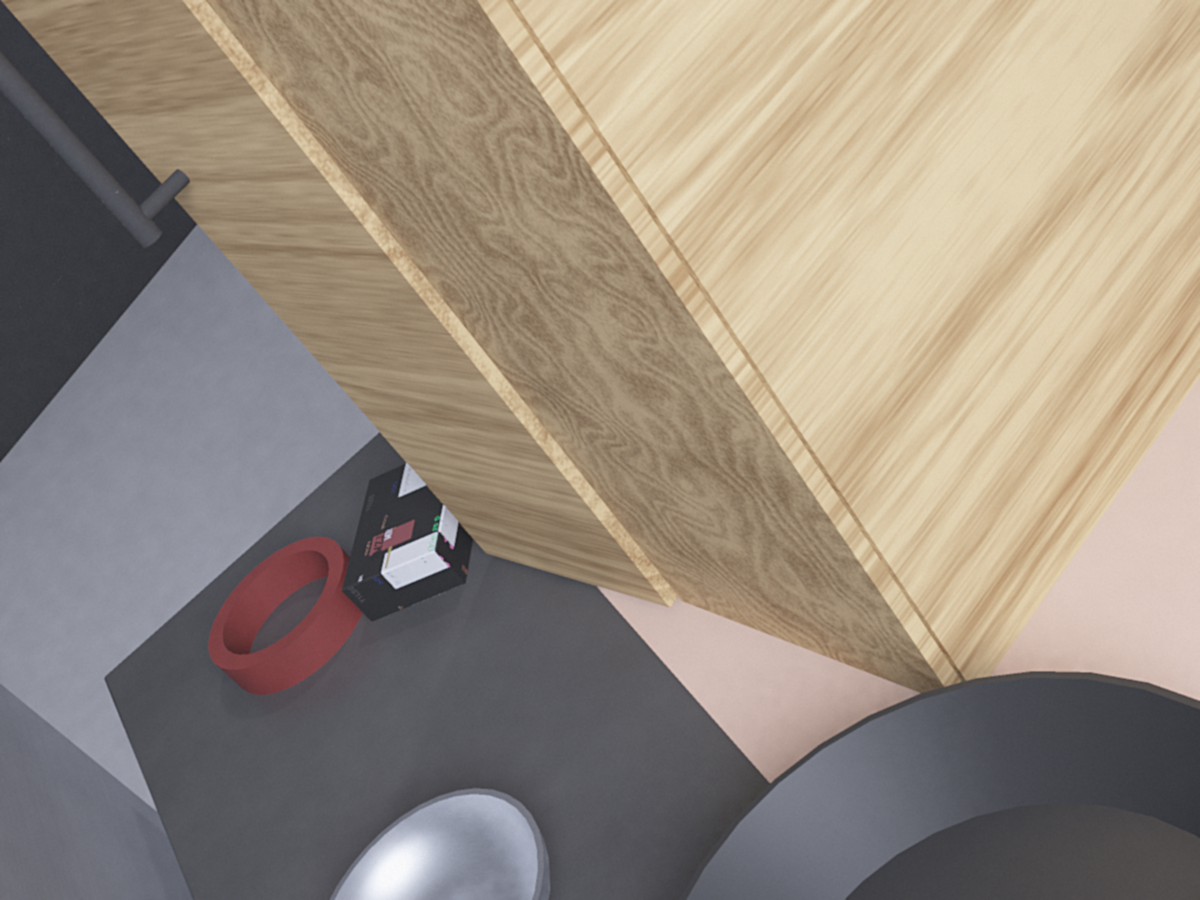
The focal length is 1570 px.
**Question:** Find the distance between point 423,898 and the camera. Give it in centimetres. Digits only.
**Answer:** 69.3

**Question:** Report the point-to-point distance between point 201,104 and the box at 404,546. Give it in centimetres. Digits only.
**Answer:** 31.1

**Question:** What's the z-distance of point 837,809 from the camera (centimetres)? Digits only.
**Answer:** 57.4

**Question:** Under 200 centimeters from the camera, the box at 404,546?
**Answer:** yes

**Question:** Is it more than 200 centimeters from the camera to point 285,688?
**Answer:** no

**Question:** which one closer to camera, point 743,383 or point 201,104?
**Answer:** point 743,383

**Question:** Please tell me the depth of point 435,412 as seen from the camera. Give it in centimetres. Digits only.
**Answer:** 73.1

